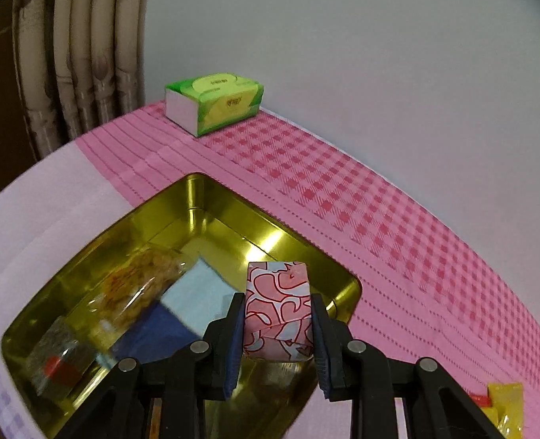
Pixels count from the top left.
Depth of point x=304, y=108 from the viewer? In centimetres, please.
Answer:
Depth: 39.3cm.
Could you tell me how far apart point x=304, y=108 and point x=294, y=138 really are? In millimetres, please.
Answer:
Roughly 64mm.
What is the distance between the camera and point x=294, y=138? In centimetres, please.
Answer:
38.7cm from the camera.
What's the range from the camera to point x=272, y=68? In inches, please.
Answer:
Maybe 15.0in.
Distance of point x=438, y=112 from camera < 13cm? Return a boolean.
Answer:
False
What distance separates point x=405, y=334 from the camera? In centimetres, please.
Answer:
Roughly 19.9cm.
